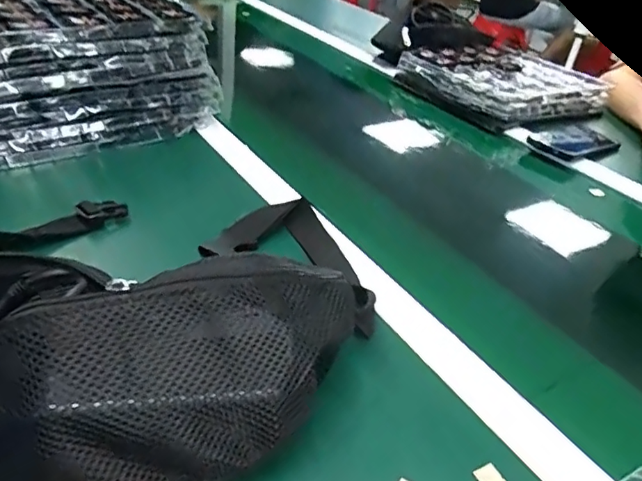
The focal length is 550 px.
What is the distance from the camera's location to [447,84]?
3.076 feet

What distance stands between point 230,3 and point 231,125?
1.941 ft

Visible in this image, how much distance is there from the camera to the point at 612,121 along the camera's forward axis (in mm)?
985

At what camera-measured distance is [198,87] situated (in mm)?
728

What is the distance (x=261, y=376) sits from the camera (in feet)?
1.03

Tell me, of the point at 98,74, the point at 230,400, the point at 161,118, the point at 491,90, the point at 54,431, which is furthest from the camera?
the point at 491,90

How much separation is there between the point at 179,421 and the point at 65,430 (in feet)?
0.18

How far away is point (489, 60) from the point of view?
1.01 meters

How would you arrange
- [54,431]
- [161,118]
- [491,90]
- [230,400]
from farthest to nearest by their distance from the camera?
[491,90], [161,118], [230,400], [54,431]

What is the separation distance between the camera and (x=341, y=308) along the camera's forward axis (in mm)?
381

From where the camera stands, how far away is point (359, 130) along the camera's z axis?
2422 millimetres

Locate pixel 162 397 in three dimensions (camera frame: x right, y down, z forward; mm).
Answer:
(-83, 82, 290)

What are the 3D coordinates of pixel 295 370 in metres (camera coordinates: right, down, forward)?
(-0.015, 0.076, 0.324)

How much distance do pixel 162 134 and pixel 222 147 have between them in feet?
0.35

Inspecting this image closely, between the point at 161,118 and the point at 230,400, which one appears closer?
the point at 230,400

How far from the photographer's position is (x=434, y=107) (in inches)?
38.73

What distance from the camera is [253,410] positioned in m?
0.31

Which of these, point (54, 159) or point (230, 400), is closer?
point (230, 400)

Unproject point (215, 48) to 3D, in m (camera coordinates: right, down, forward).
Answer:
(-0.313, -0.569, 1.642)

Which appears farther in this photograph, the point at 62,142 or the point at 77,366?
the point at 62,142

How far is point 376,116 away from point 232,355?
2.23 metres

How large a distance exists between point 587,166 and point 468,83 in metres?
0.24

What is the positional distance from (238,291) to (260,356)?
0.04 metres
